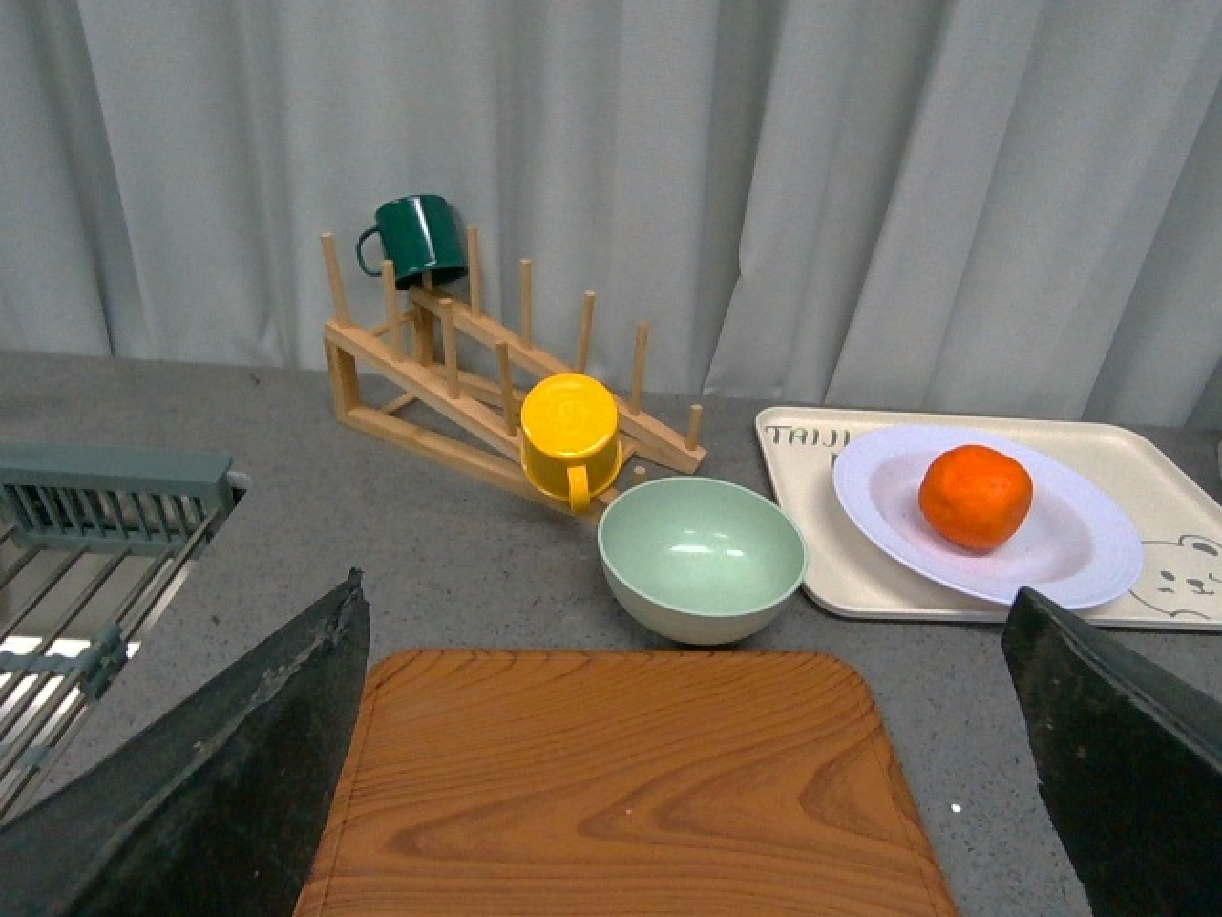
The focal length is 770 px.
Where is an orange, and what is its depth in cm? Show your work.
Position in the image: (978, 491)
Edges: (952, 541), (997, 451)
Size in the image = √((997 - 952)² + (541 - 451)²) = 101 px
Physical size ≈ 7.5 cm
Depth = focal length · physical size / size in the image = 770 · 7.5 / 101 = 57.2 cm
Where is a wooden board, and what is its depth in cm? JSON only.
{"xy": [516, 782], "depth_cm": 39.6}
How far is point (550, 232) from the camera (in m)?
0.696
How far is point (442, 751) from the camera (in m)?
0.407
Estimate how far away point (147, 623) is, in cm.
54.2
